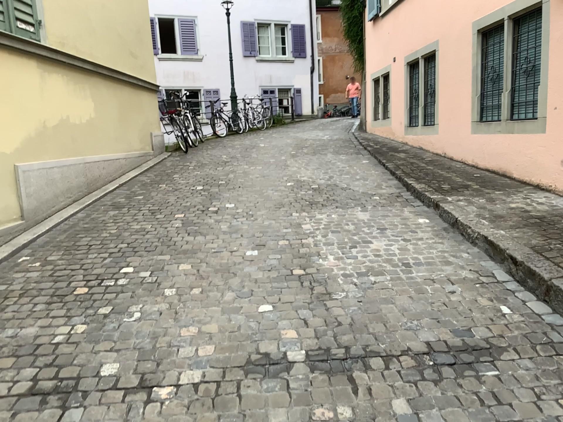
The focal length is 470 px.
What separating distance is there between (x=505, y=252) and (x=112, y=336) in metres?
2.61

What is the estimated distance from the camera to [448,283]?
10.0ft

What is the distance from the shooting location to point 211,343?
8.15 feet

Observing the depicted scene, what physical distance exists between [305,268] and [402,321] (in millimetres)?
933

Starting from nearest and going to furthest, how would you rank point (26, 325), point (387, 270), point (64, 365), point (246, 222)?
point (64, 365), point (26, 325), point (387, 270), point (246, 222)

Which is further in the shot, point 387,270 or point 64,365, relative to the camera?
point 387,270

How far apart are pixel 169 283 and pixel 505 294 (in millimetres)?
2169

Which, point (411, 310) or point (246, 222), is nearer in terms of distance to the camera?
point (411, 310)

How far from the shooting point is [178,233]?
4.24 m

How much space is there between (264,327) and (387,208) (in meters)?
2.60

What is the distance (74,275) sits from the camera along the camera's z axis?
11.2 feet

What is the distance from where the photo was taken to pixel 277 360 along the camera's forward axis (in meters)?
2.31

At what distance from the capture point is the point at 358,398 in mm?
2029

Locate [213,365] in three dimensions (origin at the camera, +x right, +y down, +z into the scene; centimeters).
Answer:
(-31, 75, 230)

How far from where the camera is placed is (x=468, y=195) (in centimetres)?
482

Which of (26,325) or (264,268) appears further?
(264,268)

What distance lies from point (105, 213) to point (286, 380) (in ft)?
11.0

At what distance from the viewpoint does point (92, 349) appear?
96.4 inches

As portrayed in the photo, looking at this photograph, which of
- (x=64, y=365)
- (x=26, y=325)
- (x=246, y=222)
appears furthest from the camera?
(x=246, y=222)

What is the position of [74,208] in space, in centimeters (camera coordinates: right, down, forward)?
(-211, -3, 488)

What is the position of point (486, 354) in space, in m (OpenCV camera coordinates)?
(1.03, 0.70, 2.30)

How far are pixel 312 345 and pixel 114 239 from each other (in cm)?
238

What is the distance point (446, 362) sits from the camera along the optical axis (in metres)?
2.24
